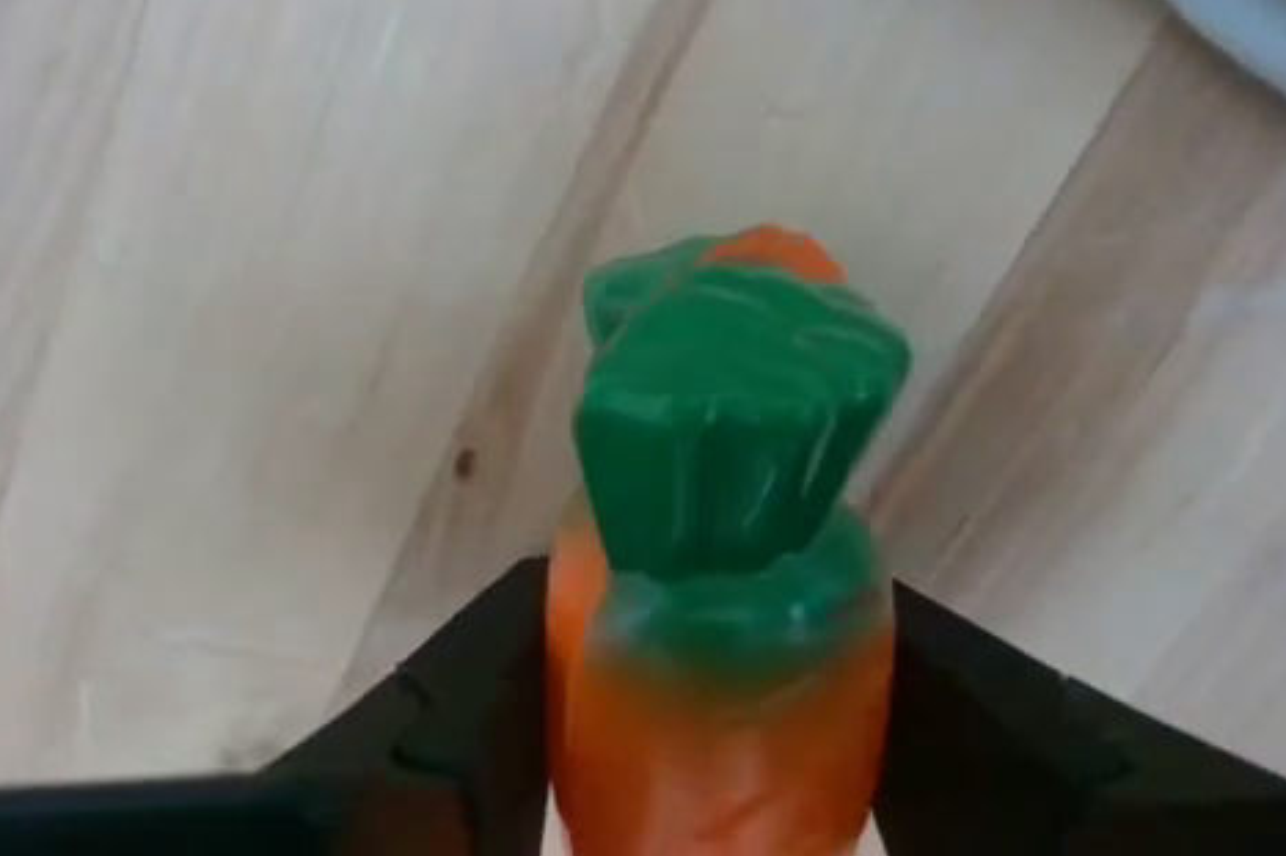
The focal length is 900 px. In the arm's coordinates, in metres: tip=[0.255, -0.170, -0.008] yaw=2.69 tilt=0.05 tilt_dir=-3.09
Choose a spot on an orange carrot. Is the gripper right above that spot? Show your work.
Orange carrot: at (717, 725)
Going straight down, the gripper lands at: (717, 612)
Error right in the picture ≈ -0.005 m
Error up in the picture ≈ 0.011 m, after correcting for the viewing angle (in raw pixels, the point is below the landing spot)
Picture right, in the arm's axes = (cos(yaw), sin(yaw)) = (cos(2.69), sin(2.69)) = (-0.900, 0.436)
Picture up, in the arm's axes = (-sin(yaw), cos(yaw)) = (-0.436, -0.900)
Move = error right × picture right + error up × picture up = -0.005 × (-0.900, 0.436) + 0.011 × (-0.436, -0.900) = (0.000, -0.012) m
Goal = tip + move = (0.255, -0.170) + (0.000, -0.012) = (0.255, -0.182) m
Distance to move = √(0.000² + (-0.012)²) = 0.012 m
Lined up (within 0.02 m)? 0.012 < 0.02, so yes
